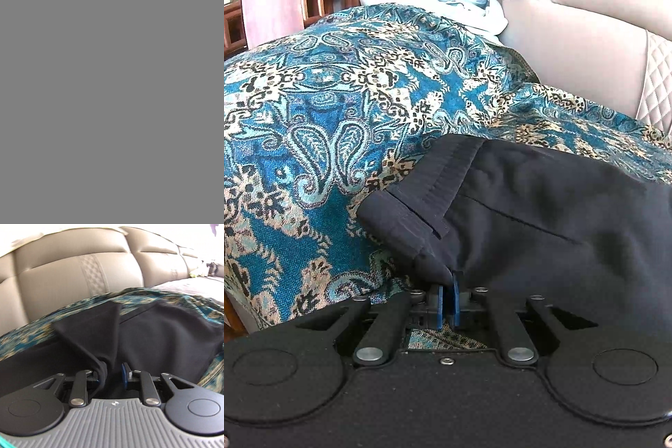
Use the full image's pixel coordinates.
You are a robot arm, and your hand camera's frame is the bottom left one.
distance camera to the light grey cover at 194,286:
61 cm
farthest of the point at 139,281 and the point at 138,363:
the point at 139,281
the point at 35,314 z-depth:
45 cm
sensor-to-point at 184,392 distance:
6 cm
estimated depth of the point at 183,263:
96 cm
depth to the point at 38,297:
45 cm
